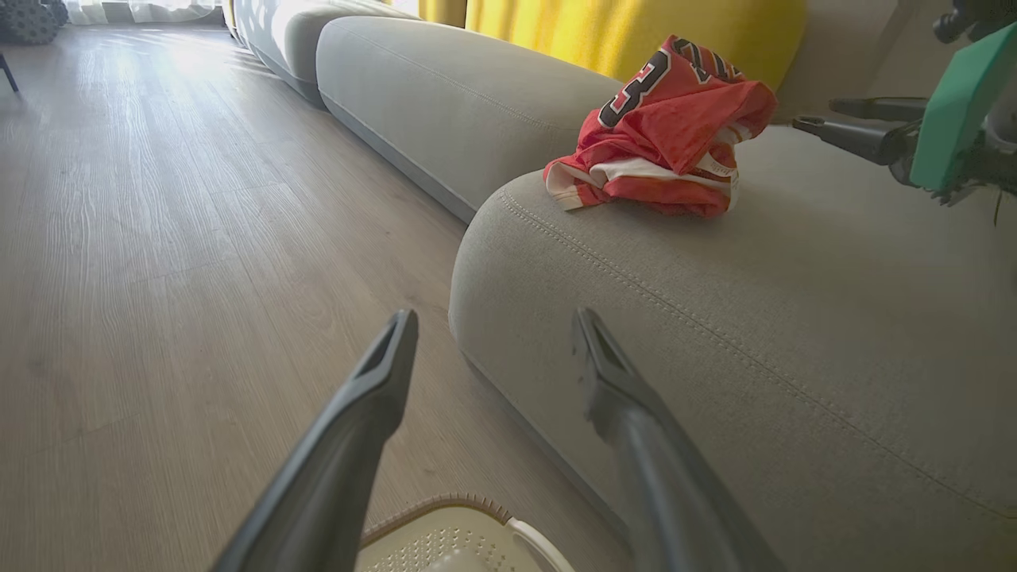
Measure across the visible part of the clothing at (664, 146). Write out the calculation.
True size ≈ 15.5 cm
Opposite edges: (609, 101), (733, 203)
Size in the image = √((733 - 609)² + (203 - 101)²) = 161 px
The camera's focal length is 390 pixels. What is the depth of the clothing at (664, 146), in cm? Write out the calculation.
Depth = focal length × true size / size in the image = 390 × 15.5 / 161 = 37.5 cm
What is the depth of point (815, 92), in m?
1.078
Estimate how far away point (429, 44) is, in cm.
100.4
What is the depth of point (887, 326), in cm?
30.0
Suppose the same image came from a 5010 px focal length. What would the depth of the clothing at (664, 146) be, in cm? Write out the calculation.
Depth = focal length × true size / size in the image = 5010 × 15.5 / 161 = 482.3 cm
